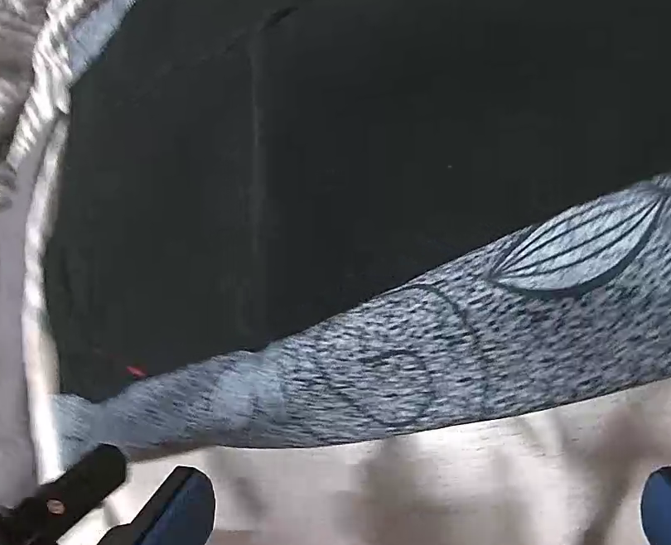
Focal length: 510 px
range to the spot at pixel (626, 267) (cm) ... 11
spatial distance the spot at pixel (664, 301) to the spot at pixel (62, 179) (cm) ... 39
d(the spot at pixel (239, 362), the spot at pixel (229, 57)) (cm) ... 14
nearer of the spot at pixel (64, 73) and the spot at pixel (239, 362) ... spot at pixel (239, 362)
camera depth of the spot at pixel (229, 57) (cm) ... 23
camera-nearest of the spot at pixel (664, 301) and the spot at pixel (124, 412) ... spot at pixel (664, 301)
the spot at pixel (62, 179) camera range (cm) ... 35
